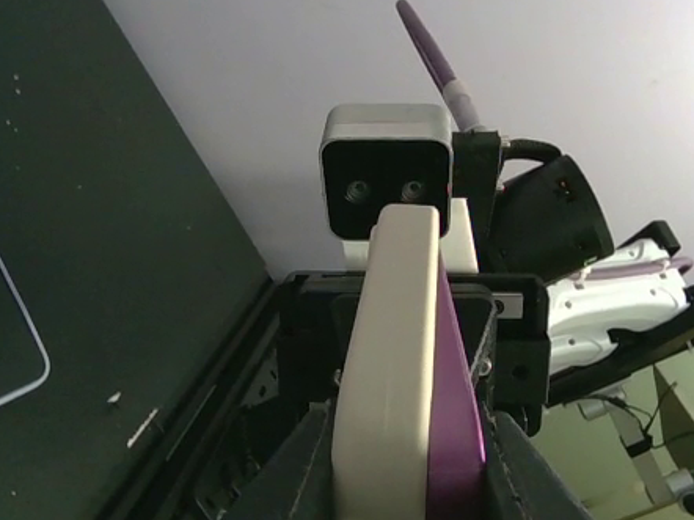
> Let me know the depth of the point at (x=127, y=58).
666 mm
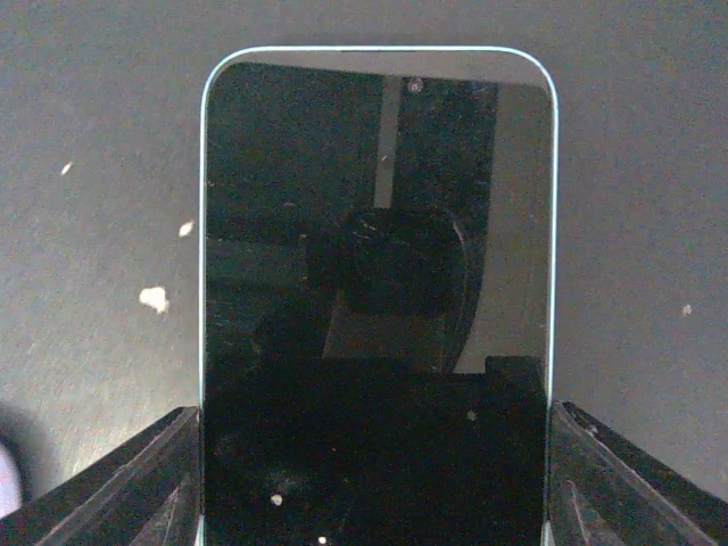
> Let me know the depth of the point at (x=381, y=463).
88 mm
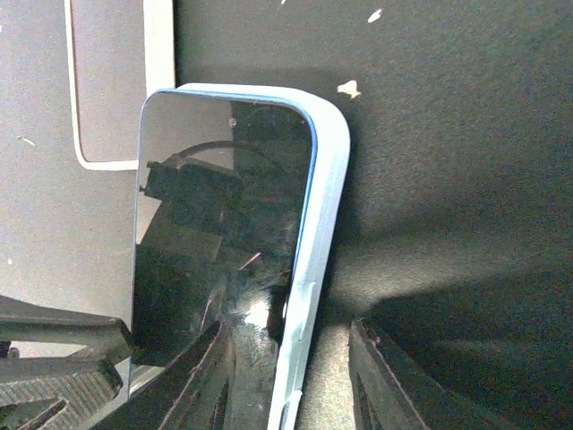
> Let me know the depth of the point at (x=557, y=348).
70 mm
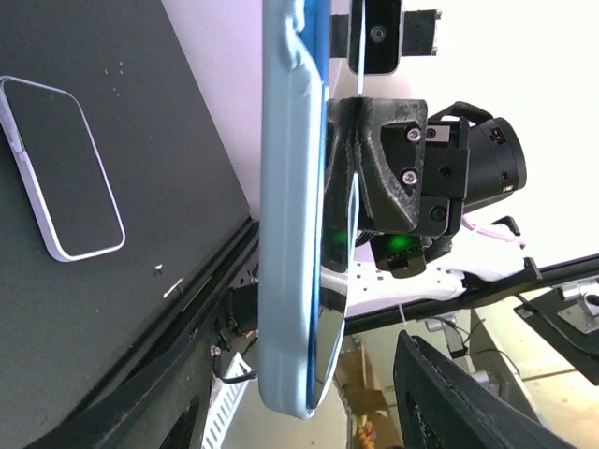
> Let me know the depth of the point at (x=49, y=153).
294 mm
